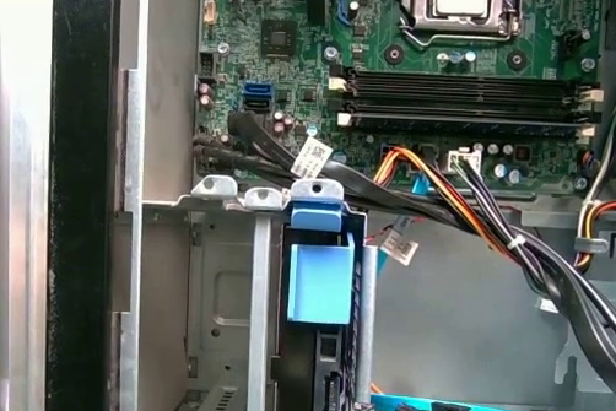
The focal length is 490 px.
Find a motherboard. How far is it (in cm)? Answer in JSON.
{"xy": [368, 49], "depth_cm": 29.5}
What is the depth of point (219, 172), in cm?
30.1
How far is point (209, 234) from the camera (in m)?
0.317
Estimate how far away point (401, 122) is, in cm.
27.4
